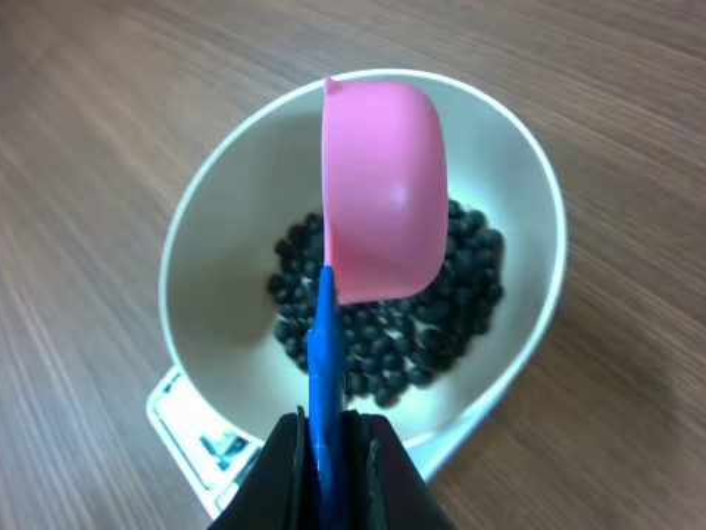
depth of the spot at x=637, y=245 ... 25.2 centimetres.
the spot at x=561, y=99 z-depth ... 29.8 centimetres.
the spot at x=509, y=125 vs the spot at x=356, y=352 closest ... The spot at x=509, y=125.
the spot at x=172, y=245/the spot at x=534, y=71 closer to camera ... The spot at x=172, y=245.
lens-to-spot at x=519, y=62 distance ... 31.7 centimetres.
